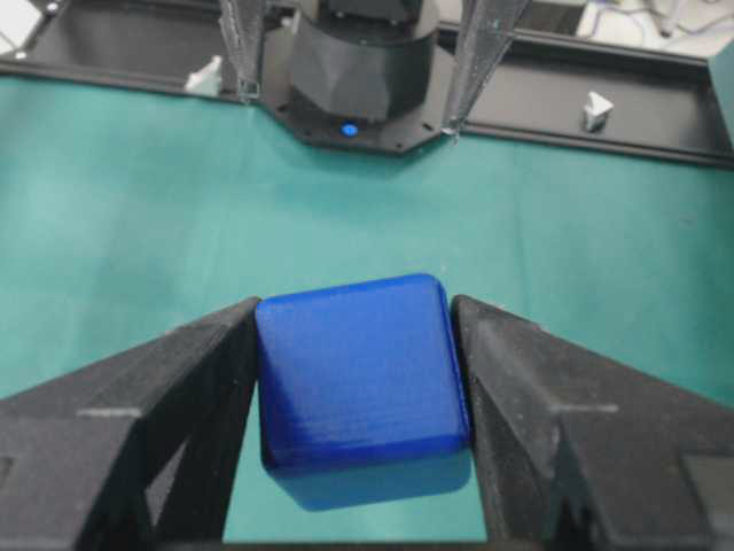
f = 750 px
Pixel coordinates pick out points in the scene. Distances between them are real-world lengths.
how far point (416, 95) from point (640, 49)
25.8 centimeters
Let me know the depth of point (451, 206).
60.8 centimeters
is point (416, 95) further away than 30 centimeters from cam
yes
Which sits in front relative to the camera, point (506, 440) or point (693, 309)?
point (506, 440)
